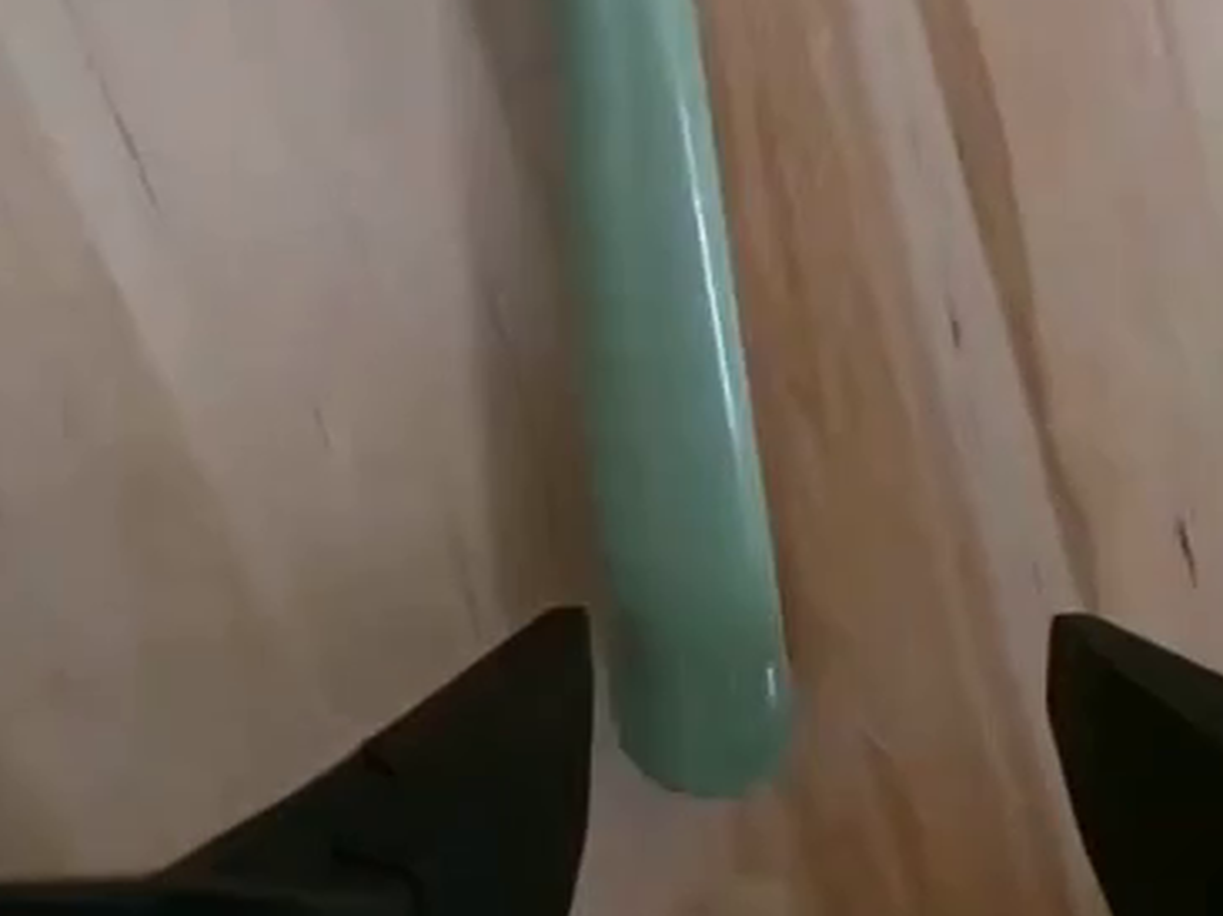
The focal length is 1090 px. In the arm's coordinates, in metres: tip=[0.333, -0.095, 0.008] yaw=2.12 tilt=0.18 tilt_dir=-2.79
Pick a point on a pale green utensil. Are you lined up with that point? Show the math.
Pale green utensil: at (676, 469)
Going straight down, the gripper lands at: (829, 597)
Gap right in the image ≈ -0.017 m
Gap up in the image ≈ 0.018 m
Image right, in the arm's axes = (cos(yaw), sin(yaw)) = (cos(2.12), sin(2.12)) = (-0.522, 0.853)
Image up, in the arm's axes = (-sin(yaw), cos(yaw)) = (-0.853, -0.522)
Move = gap right × image right + gap up × image up = -0.017 × (-0.522, 0.853) + 0.018 × (-0.853, -0.522) = (-0.006, -0.024) m
Goal = tip + move = (0.333, -0.095) + (-0.006, -0.024) = (0.327, -0.119) m
Length of the move = √((-0.006)² + (-0.024)²) = 0.025 m
Lined up (within 0.02 m)? 0.025 ≥ 0.02, so no
